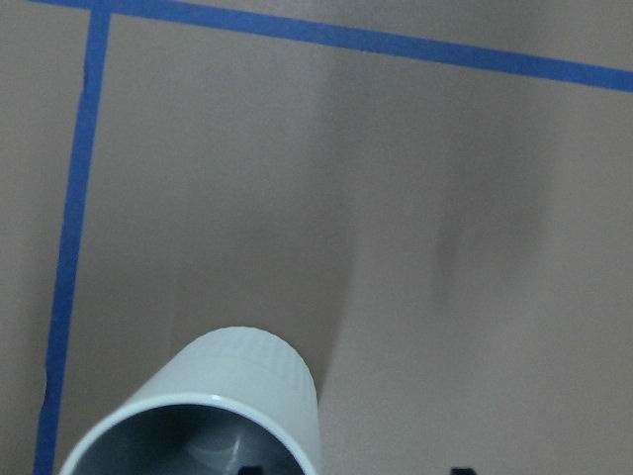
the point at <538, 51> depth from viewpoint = 22.3 cm.
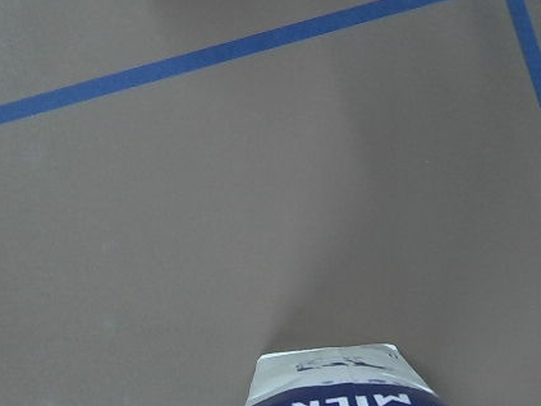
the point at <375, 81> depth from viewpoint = 32.4 cm.
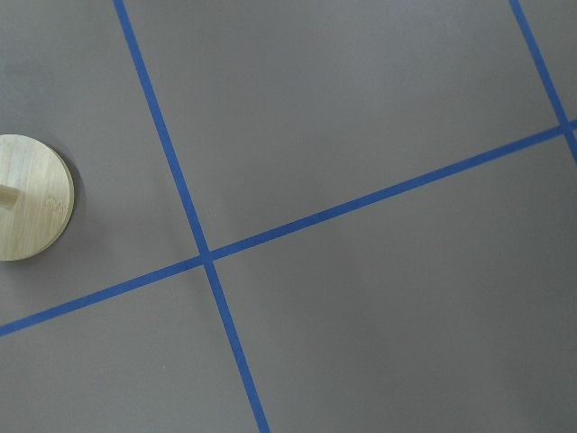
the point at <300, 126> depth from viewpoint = 43.8 cm.
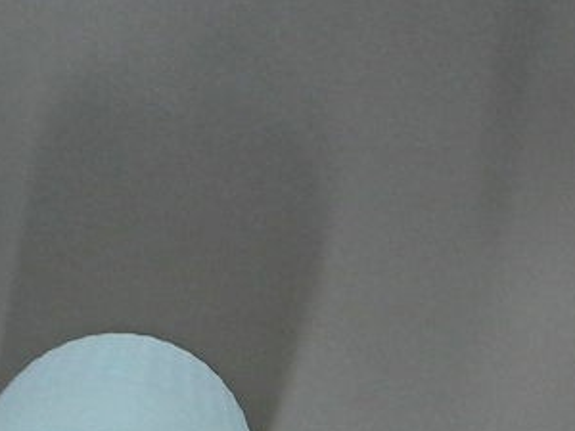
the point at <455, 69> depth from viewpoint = 25.3 cm.
